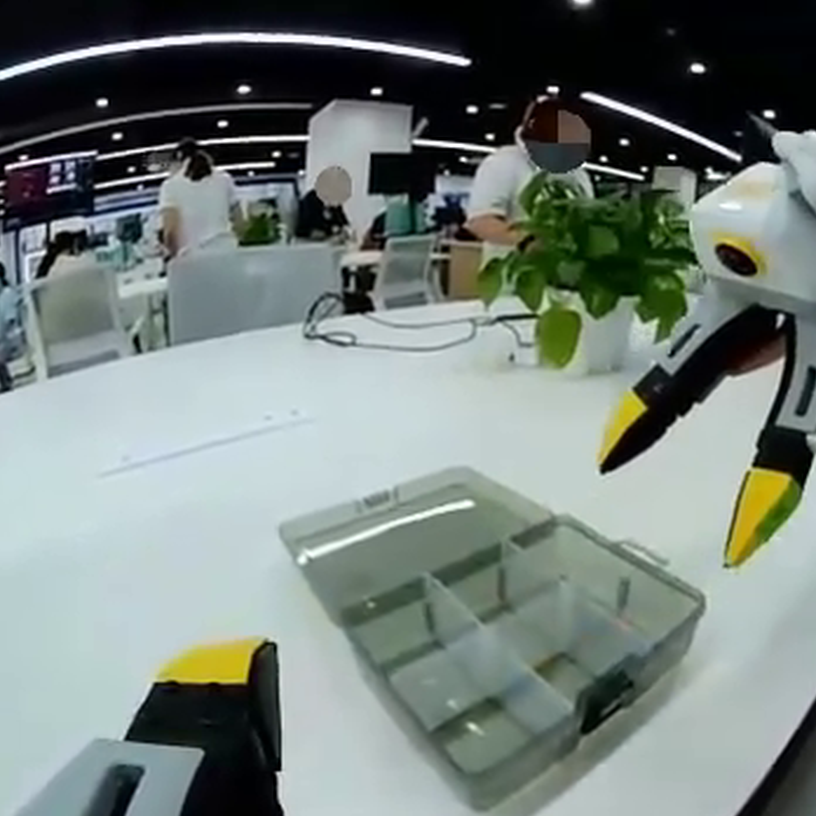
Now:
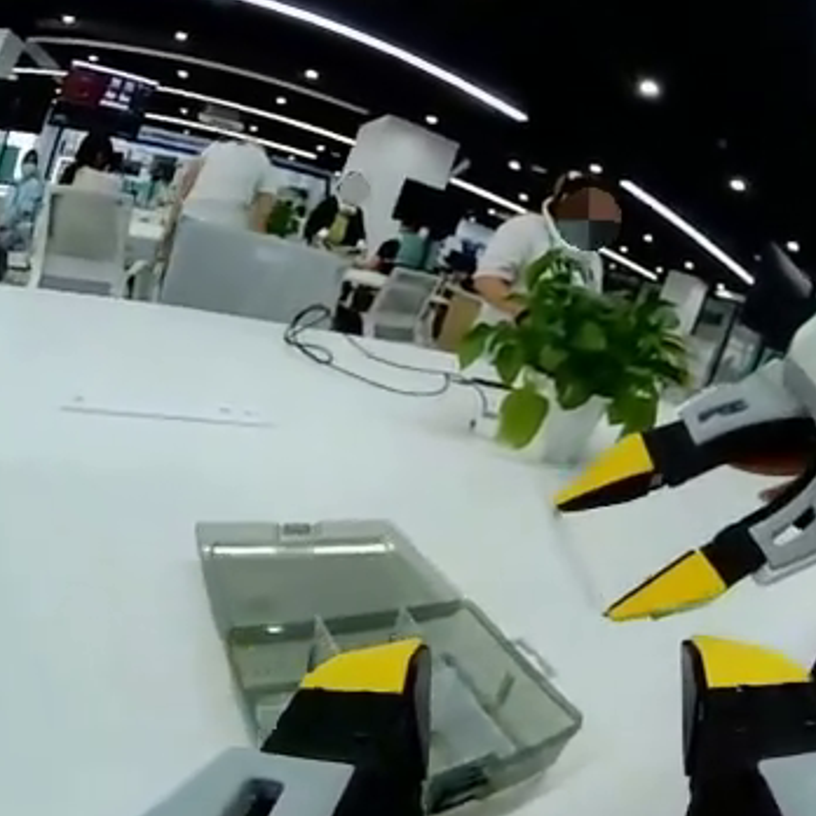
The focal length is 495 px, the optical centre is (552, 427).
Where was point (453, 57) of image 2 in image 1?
[379, 26]
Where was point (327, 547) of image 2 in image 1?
[408, 514]
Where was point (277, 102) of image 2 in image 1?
[219, 126]
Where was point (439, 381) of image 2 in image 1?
[466, 328]
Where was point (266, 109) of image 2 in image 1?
[210, 136]
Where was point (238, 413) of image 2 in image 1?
[283, 415]
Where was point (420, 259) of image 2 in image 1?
[409, 224]
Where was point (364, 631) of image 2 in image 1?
[474, 573]
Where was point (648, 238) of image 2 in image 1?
[624, 142]
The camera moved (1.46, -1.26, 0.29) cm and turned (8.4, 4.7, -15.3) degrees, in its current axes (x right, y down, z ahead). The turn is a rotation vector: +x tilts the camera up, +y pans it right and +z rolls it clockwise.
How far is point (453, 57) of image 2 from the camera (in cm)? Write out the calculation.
Same point in image 1: (379, 26)
Lens distortion: too large to triangulate
Depth ≈ 357.0 cm
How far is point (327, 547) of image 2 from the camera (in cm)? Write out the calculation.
Same point in image 1: (408, 514)
Lens distortion: too large to triangulate
Depth ≈ 32.7 cm
